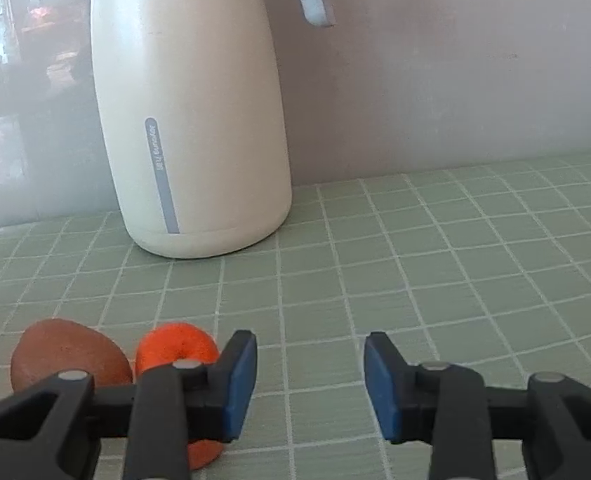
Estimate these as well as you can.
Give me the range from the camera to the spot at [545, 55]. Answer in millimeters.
420 mm.
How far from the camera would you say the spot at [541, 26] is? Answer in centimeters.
40.7 cm.
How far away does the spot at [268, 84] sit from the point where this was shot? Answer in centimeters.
33.1 cm.
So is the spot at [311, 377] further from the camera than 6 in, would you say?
Yes.
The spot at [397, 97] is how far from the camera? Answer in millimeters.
438 mm.
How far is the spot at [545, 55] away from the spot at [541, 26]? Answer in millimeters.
28 mm.
